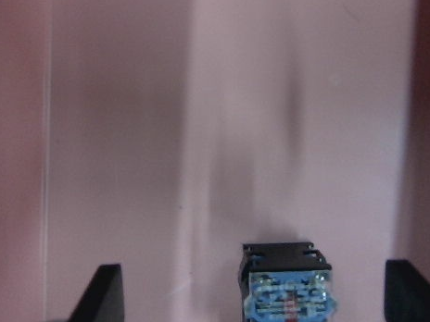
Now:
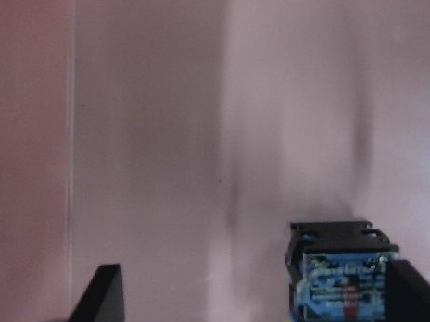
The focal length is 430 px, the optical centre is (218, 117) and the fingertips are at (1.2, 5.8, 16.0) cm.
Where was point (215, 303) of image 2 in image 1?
[177, 318]
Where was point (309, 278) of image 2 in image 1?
[255, 294]
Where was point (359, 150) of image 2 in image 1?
[303, 180]
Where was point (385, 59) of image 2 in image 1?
[325, 102]
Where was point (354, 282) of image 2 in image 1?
[293, 297]
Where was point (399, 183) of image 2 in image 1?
[338, 209]
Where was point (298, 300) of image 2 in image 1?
[246, 313]
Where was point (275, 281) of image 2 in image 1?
[230, 297]
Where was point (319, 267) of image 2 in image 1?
[263, 284]
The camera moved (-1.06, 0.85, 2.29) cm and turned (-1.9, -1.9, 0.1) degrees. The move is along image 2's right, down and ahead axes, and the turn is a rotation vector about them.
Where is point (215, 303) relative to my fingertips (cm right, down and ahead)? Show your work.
Same point in image 1: (177, 318)
Lens distortion: small
Corrected for the turn = (177, 318) rotated by (1.9, 1.9, -0.1) degrees = (192, 300)
Disparity in x = 192 - 215 = -23 px
Pixels from centre = 192 - 218 = -26 px
Depth = (focal length * move right - pixels from centre * move ahead) / disparity = (430 * (-1.06) - (-26) * 2.29) / (-23) = (-455.8 - (-59.54)) / (-23) = -396.26 / (-23) = 17.2 cm
Right of the camera = (x - centre x) * depth / focal length = (215 - 218) * 17.2 / 430 = -0.1 cm
Down from the camera = (y - centre y) * depth / focal length = (303 - 117) * 17.2 / 430 = 7.4 cm
Offset = (right, down, depth) - fingertips = (-0.1, 7.4, 17.2) - (1.2, 5.8, 16.0) = (-1.3, 1.6, 1.2) cm
Between the fingers? maybe
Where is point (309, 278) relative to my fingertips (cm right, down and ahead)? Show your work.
Same point in image 1: (255, 294)
Lens distortion: small
Corrected for the turn = (255, 294) rotated by (1.9, 1.9, -0.1) degrees = (269, 278)
Disparity in x = 269 - 309 = -40 px
Pixels from centre = 269 - 218 = 51 px
Depth = (focal length * move right - pixels from centre * move ahead) / disparity = (430 * (-1.06) - 51 * 2.29) / (-40) = (-455.8 - 116.79) / (-40) = -572.59 / (-40) = 14.3 cm
Right of the camera = (x - centre x) * depth / focal length = (309 - 218) * 14.3 / 430 = 3.0 cm
Down from the camera = (y - centre y) * depth / focal length = (278 - 117) * 14.3 / 430 = 5.4 cm
Offset = (right, down, depth) - fingertips = (3.0, 5.4, 14.3) - (1.2, 5.8, 16.0) = (1.8, -0.4, -1.7) cm
Between the fingers? yes
